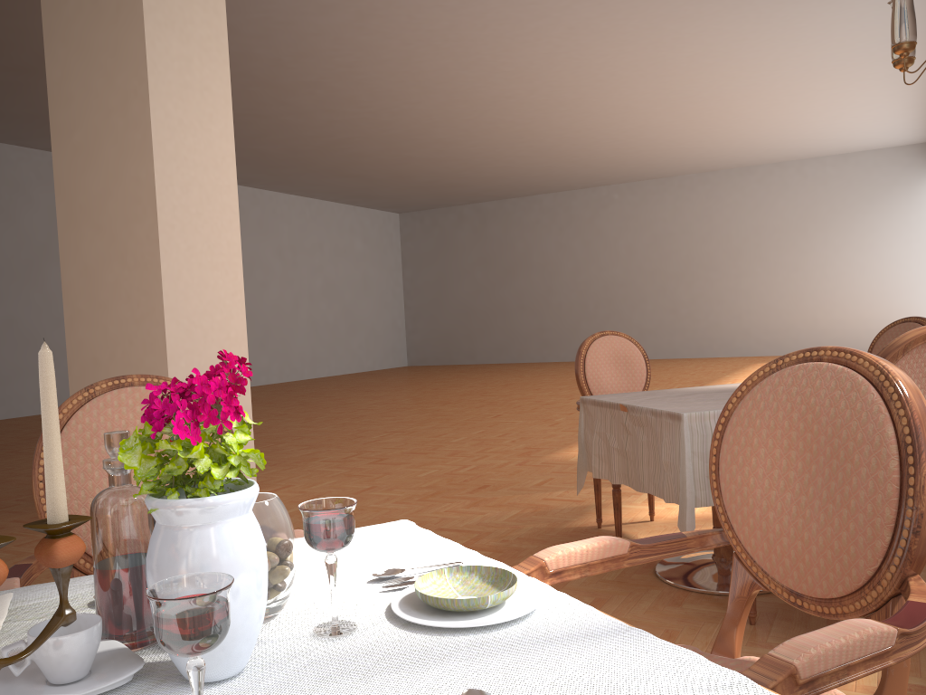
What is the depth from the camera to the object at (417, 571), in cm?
103.7
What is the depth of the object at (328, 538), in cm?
84.5
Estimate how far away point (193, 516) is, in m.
0.689
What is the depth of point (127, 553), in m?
0.804
